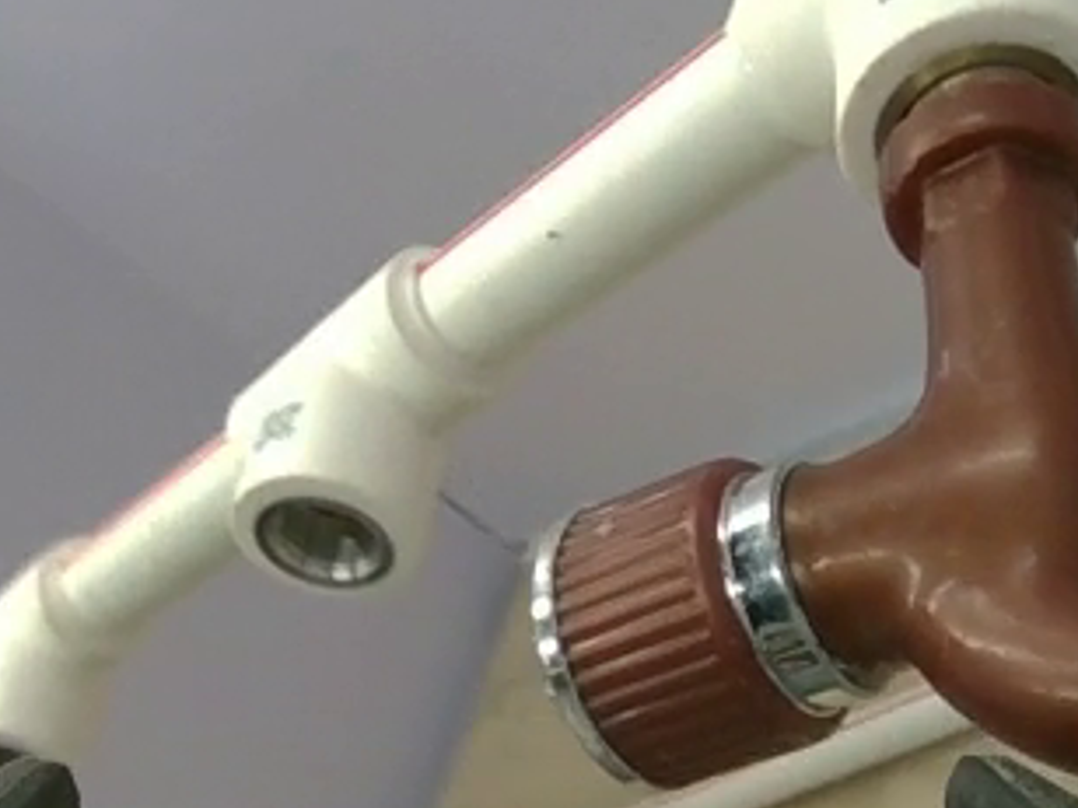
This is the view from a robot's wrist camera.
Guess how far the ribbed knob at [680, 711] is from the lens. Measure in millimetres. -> ~173 mm
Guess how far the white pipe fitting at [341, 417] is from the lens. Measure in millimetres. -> ~287 mm
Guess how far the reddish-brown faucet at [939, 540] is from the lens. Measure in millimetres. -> ~158 mm
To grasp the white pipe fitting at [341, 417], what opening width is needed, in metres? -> ~0.041 m
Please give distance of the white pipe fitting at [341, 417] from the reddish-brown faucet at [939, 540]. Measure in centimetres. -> ~15.3 cm
